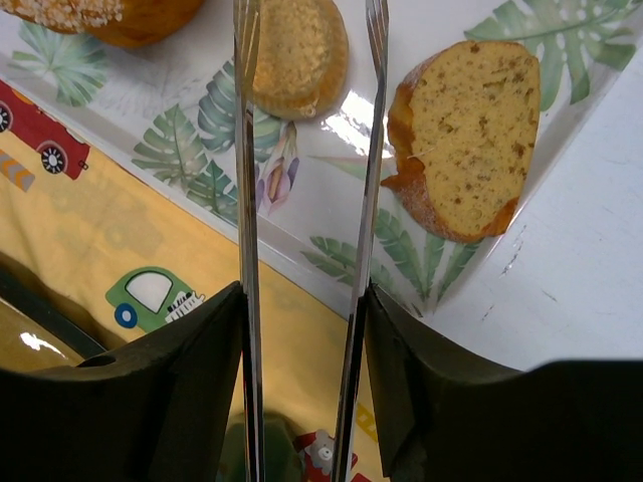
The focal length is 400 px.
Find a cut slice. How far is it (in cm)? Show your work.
Location: (467, 136)
Opposite edges: (451, 240), (471, 40)
Span in pixels = sqrt((471 - 451)^2 + (240 - 40)^2) = 201 px
True span: about 10.5 cm
Depth = focal length * true span / span in pixels = 400 * 10.5 / 201 = 20.9 cm
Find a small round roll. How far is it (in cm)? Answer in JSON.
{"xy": [296, 50], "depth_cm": 20.1}
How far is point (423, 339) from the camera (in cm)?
9.0
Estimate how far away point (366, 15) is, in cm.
22.9
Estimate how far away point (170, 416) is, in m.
0.073
